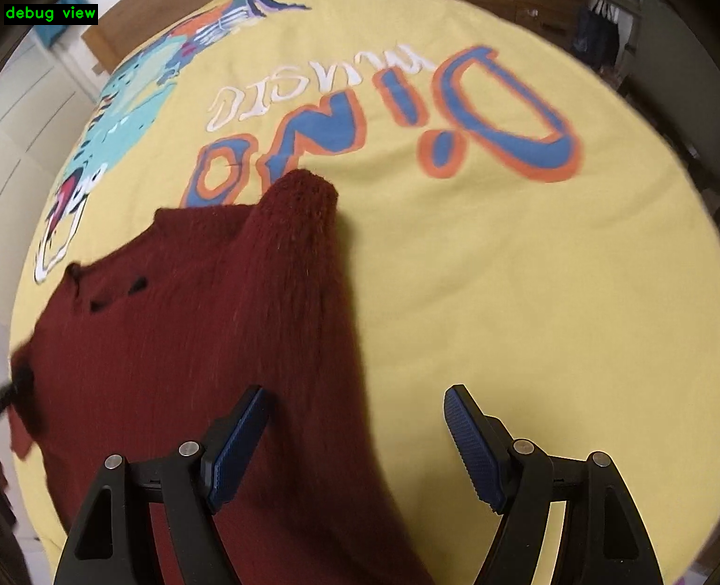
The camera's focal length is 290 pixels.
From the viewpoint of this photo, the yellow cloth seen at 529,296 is 0.142m away.
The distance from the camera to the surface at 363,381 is 0.142m.
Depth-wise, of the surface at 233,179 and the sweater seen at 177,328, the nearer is the sweater seen at 177,328.
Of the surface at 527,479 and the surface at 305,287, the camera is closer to the surface at 527,479.
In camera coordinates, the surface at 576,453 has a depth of 0.107m.
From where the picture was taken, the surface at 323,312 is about 0.135m away.
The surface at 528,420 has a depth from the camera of 0.121m.
